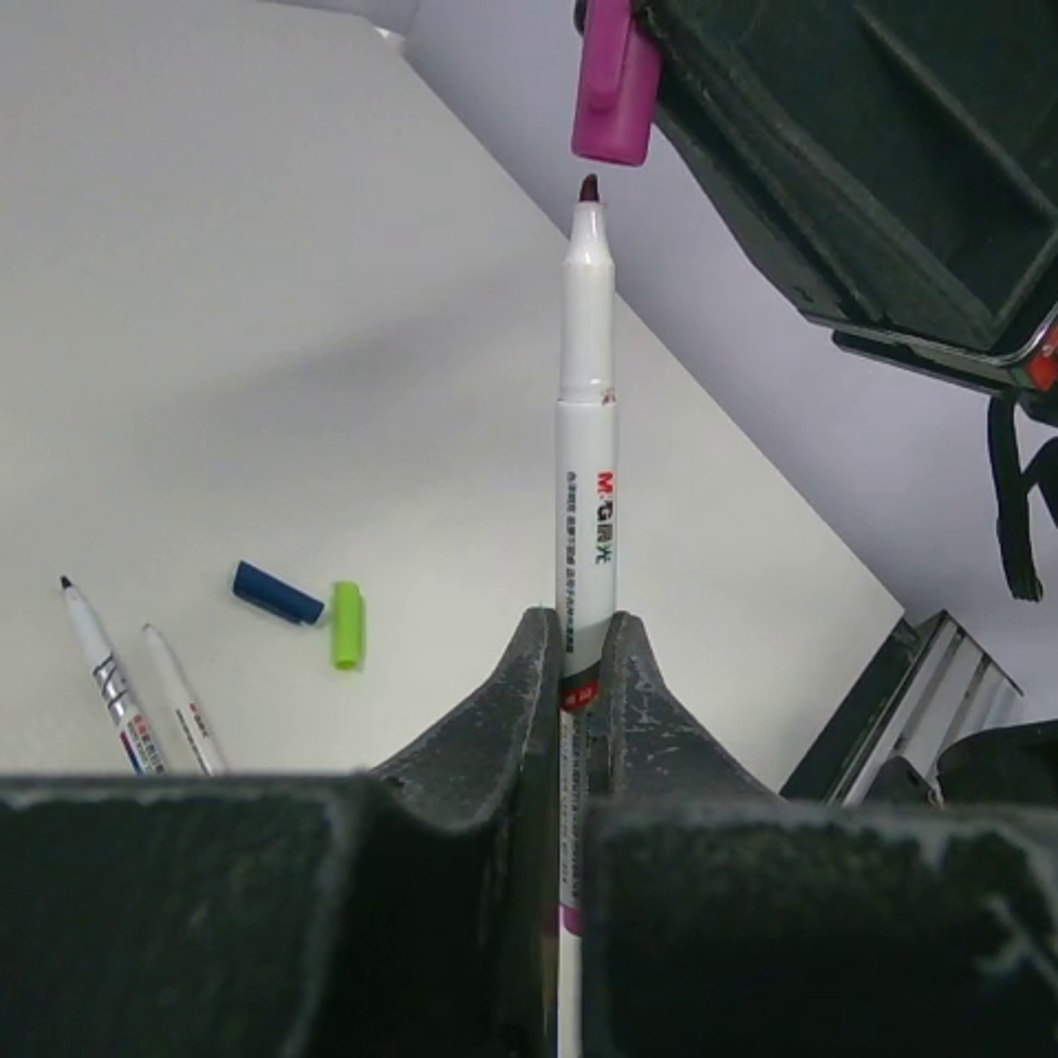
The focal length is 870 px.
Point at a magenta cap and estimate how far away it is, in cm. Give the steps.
Location: (618, 87)
Opposite edges: (581, 77), (657, 86)
Span in the image = sqrt((657 - 581)^2 + (86 - 77)^2) = 77 px
True span ≈ 1.1 cm
Distance from the camera = focal length * true span / span in the image = 870 * 1.1 / 77 = 12.4 cm
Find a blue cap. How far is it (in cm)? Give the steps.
Location: (256, 585)
Opposite edges: (235, 576), (317, 617)
Span in the image = sqrt((317 - 235)^2 + (617 - 576)^2) = 92 px
True span ≈ 3.9 cm
Distance from the camera = focal length * true span / span in the image = 870 * 3.9 / 92 = 36.9 cm
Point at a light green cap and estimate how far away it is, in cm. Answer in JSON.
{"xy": [349, 607], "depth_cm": 39.7}
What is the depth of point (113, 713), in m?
0.318
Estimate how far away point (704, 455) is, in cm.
65.8
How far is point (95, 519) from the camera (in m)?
0.362
